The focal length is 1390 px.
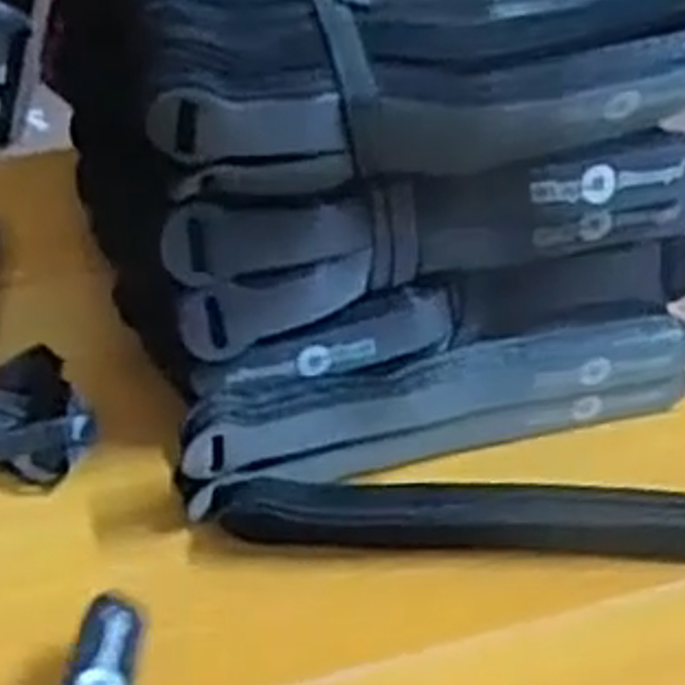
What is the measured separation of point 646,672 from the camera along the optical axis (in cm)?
46.5

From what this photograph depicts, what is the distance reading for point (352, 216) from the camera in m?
0.500

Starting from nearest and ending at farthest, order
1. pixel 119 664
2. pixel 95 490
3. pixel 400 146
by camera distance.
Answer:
pixel 119 664 < pixel 400 146 < pixel 95 490

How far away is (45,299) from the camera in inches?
23.59

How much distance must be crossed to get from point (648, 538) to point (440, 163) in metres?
0.157

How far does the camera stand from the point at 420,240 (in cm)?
51.2

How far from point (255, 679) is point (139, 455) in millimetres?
106

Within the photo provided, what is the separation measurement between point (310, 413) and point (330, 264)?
0.055 metres

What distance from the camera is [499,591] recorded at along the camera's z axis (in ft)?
1.685

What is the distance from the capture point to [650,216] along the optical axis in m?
0.529

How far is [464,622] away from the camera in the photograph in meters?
0.509

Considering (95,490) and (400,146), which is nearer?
(400,146)

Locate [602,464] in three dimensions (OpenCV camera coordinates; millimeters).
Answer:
(100, 47, 532)

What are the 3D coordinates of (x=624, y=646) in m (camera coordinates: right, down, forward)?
(0.098, 0.105, 0.473)

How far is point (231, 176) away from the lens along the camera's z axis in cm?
46.9

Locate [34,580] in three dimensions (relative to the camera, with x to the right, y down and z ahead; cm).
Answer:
(-11.0, 8.5, 49.0)

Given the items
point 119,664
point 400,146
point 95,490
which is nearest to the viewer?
point 119,664

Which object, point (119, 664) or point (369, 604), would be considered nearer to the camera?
point (119, 664)

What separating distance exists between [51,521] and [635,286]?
24.0 centimetres

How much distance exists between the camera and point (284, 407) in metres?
0.489

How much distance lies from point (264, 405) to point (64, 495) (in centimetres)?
9.1
